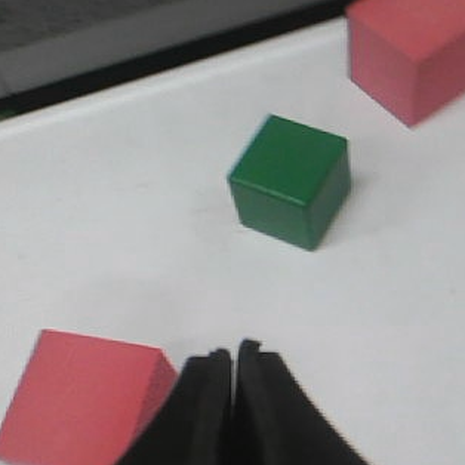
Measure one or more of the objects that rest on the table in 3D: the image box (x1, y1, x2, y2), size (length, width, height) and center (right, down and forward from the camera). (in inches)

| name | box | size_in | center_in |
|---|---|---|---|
| green cube | [228, 116, 351, 250] | [2.0, 2.0, 1.9] | [1.3, -0.9, 15.5] |

